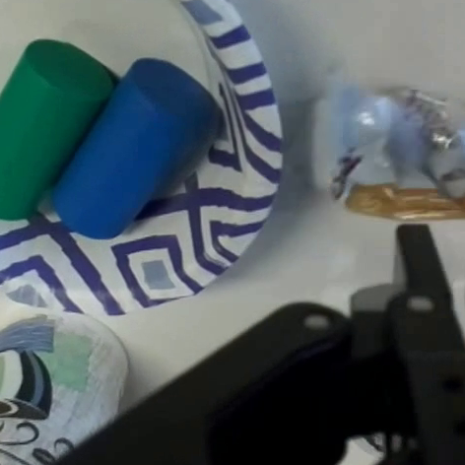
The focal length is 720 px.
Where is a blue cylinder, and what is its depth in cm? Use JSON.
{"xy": [156, 127], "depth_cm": 22.3}
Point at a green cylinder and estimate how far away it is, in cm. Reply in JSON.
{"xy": [59, 85], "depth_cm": 22.0}
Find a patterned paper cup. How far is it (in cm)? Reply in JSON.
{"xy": [29, 403], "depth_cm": 27.0}
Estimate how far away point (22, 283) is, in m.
0.259
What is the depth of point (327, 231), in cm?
27.9
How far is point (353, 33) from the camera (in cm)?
23.0
